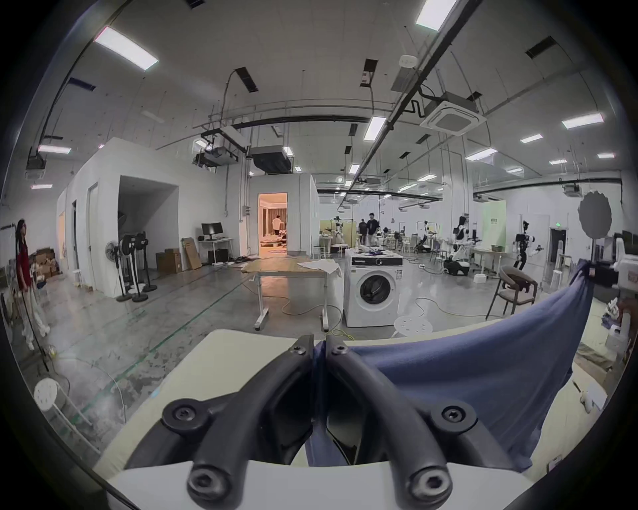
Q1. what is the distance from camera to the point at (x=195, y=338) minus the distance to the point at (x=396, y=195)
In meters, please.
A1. Roughly -5.99 m.

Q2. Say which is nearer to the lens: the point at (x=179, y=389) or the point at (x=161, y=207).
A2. The point at (x=179, y=389).

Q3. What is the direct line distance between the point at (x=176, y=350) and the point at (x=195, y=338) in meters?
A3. Roughly 0.29 m.

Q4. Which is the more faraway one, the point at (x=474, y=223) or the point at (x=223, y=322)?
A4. The point at (x=474, y=223).

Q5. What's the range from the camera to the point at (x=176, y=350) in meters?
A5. Roughly 1.37 m.

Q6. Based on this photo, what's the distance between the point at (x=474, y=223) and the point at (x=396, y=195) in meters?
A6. Roughly 3.58 m.

